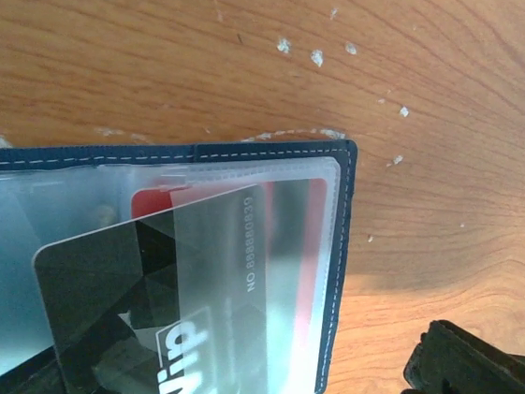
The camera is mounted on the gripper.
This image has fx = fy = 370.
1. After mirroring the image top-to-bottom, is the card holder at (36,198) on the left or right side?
left
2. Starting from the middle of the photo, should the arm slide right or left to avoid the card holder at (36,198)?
right
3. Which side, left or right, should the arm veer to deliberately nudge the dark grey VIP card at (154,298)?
left
